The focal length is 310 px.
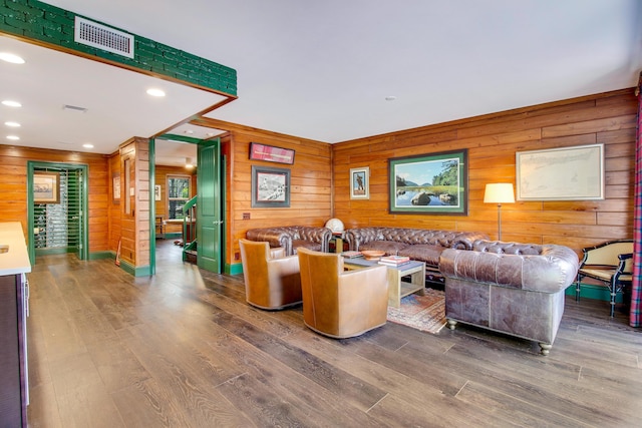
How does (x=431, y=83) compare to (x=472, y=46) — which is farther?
(x=431, y=83)

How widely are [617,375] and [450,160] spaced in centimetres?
375

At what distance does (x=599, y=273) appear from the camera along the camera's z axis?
3600mm

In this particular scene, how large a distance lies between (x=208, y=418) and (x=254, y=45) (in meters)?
2.85

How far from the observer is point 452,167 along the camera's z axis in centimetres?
538

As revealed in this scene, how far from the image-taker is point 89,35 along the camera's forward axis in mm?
2299

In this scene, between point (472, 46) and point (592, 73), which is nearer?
point (472, 46)

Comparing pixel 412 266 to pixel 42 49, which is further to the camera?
pixel 412 266

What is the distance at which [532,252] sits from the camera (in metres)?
3.53

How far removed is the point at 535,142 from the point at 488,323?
3.12 m

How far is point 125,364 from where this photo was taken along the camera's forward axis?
2.46m

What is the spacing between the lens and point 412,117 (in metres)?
5.12

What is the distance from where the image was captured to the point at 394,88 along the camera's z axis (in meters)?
3.83

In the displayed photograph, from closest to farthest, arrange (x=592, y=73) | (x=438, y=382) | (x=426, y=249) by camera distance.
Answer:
(x=438, y=382) < (x=592, y=73) < (x=426, y=249)

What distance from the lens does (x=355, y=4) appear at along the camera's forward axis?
2211 millimetres

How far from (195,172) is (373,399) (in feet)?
36.9

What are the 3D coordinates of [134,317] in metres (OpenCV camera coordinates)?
(-2.06, 1.14, 3.44)

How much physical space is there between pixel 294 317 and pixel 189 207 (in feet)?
17.3

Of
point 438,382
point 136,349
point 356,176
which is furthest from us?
point 356,176

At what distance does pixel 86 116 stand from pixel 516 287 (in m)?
5.27

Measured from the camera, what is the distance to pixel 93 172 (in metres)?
7.29

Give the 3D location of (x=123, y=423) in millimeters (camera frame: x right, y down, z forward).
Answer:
(-1145, 1218, 1809)

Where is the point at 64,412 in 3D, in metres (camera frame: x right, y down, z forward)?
(-1.57, 1.22, 1.91)
